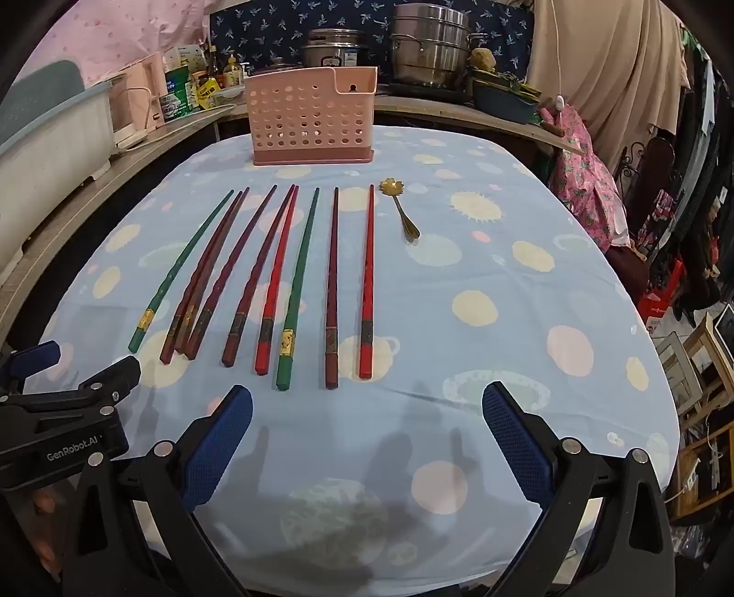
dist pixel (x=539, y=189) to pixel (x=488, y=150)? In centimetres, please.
roughly 17 cm
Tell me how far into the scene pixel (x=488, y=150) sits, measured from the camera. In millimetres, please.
roughly 465 mm
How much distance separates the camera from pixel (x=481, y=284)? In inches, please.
roughly 8 in
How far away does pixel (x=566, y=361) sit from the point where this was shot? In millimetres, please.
roughly 167 mm
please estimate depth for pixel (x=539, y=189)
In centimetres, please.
roughly 36 cm
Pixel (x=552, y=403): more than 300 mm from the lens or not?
no
